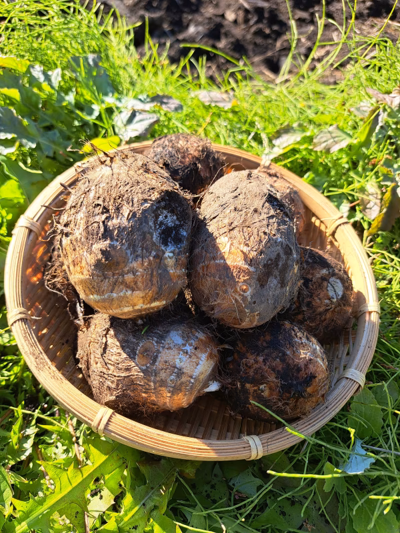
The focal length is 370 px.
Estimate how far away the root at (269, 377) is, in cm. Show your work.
Endpoints: (222, 370), (329, 370)
True span ≈ 7.9 cm
Span in the image = 329 - 222 = 107 px
Depth = focal length × true span / span in the image = 370 × 7.9 / 107 = 27.3 cm
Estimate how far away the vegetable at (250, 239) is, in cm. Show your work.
Endpoints: (245, 169), (245, 328)
True span ≈ 12.3 cm
Span in the image = 328 - 169 = 159 px
Depth = focal length × true span / span in the image = 370 × 12.3 / 159 = 28.6 cm
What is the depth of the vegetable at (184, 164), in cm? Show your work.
Endpoints: (154, 139), (207, 187)
True span ≈ 6.9 cm
Span in the image = √((207 - 154)² + (187 - 139)²) = 72 px
Depth = focal length × true span / span in the image = 370 × 6.9 / 72 = 35.5 cm
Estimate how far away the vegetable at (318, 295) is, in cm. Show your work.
Endpoints: (333, 257), (312, 335)
True span ≈ 7.1 cm
Span in the image = √((333 - 312)² + (335 - 257)²) = 81 px
Depth = focal length × true span / span in the image = 370 × 7.1 / 81 = 32.4 cm
